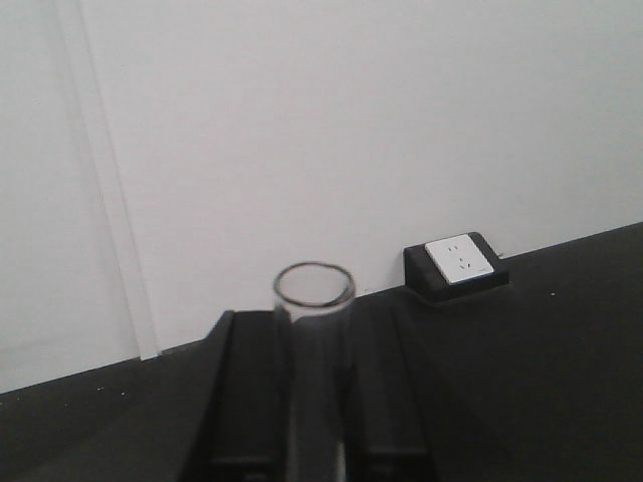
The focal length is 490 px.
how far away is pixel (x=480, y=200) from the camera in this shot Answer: Maybe 87.2 cm.
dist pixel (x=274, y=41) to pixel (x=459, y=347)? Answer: Close to 48.4 cm.
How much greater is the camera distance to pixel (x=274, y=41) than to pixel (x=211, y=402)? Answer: By about 60.6 cm.
